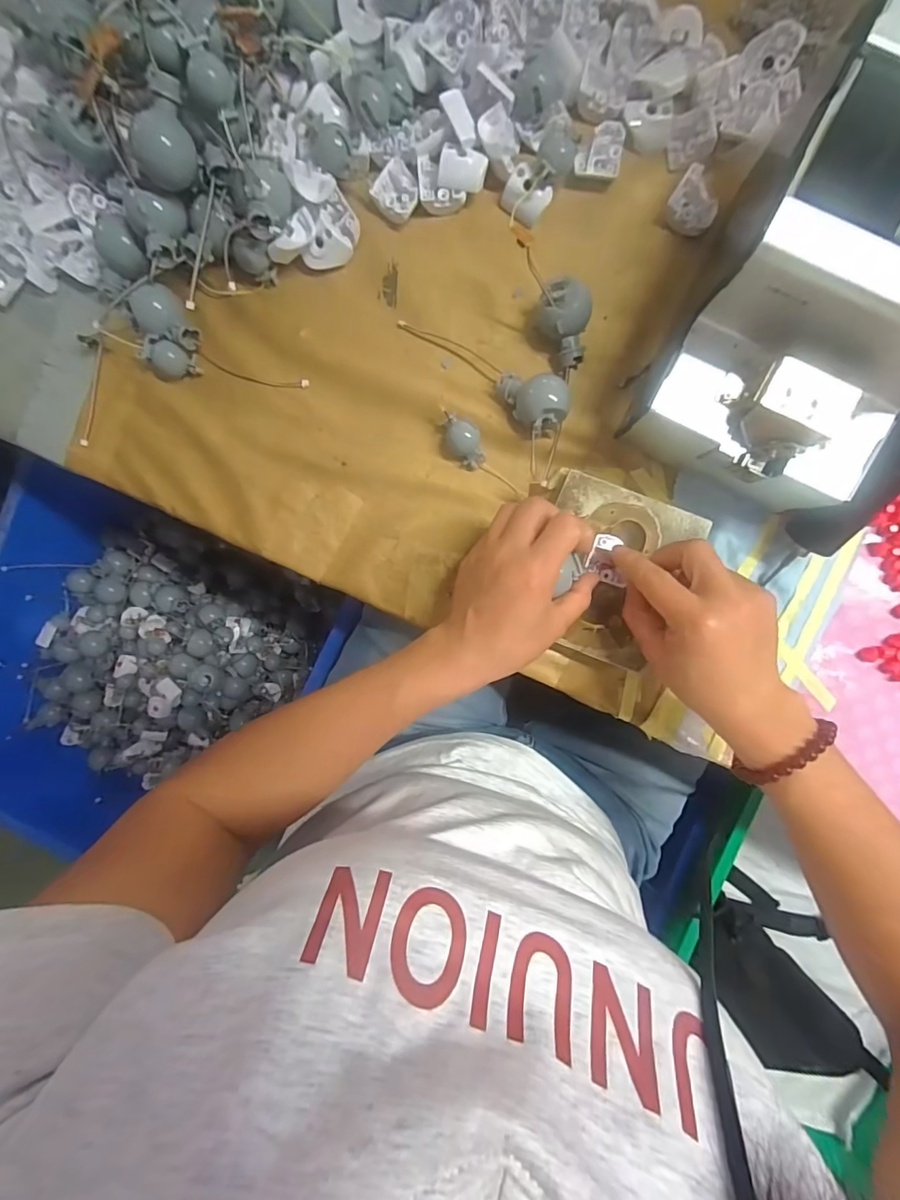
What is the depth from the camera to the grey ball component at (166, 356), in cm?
36.5
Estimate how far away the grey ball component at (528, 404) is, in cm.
35.0
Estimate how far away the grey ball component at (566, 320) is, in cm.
33.9
